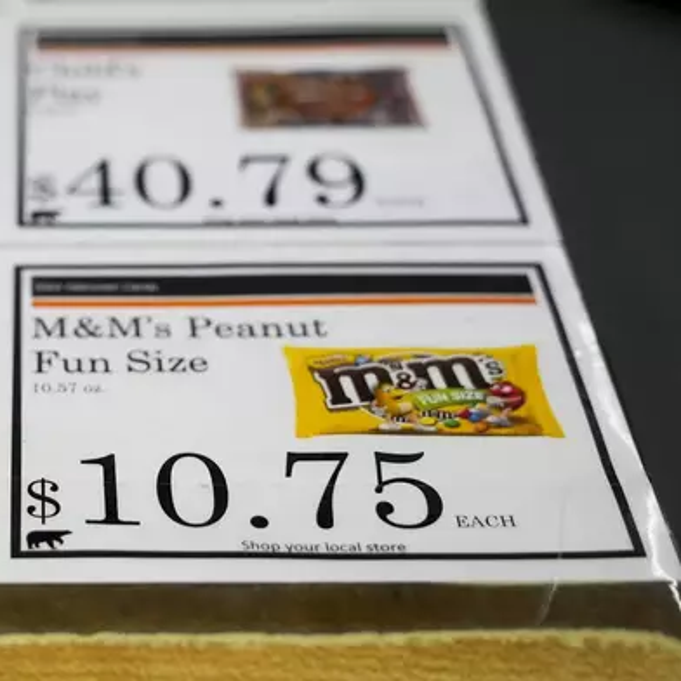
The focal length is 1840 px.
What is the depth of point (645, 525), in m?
0.29
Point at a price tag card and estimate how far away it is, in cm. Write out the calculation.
Position in the image: (270, 131)
Opposite edges: (25, 125), (520, 136)
Size in the image = sqrt((520 - 25)^2 + (136 - 125)^2) = 495 px
Real size: about 9.2 cm
Depth = focal length * real size / size in the image = 1840 * 9.2 / 495 = 34.2 cm
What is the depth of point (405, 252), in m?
0.32
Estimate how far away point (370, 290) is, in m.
0.32
